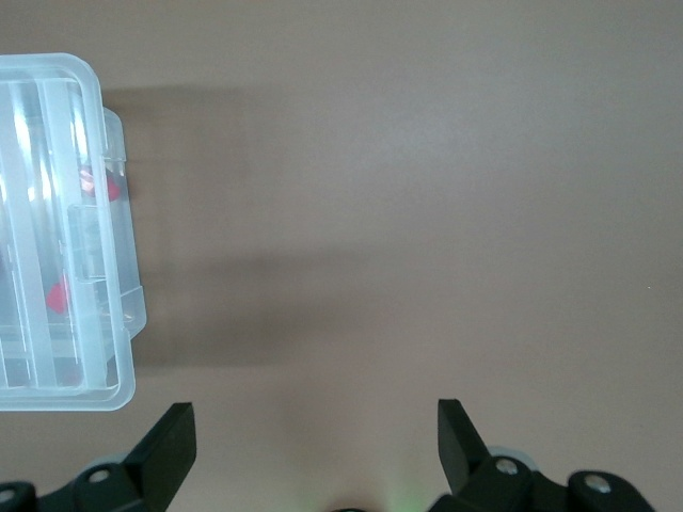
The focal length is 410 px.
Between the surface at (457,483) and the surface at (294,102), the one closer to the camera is the surface at (457,483).
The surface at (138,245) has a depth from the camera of 63.0 cm.
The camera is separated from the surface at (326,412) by 66.2 cm.
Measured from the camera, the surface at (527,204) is 59.0 cm away.
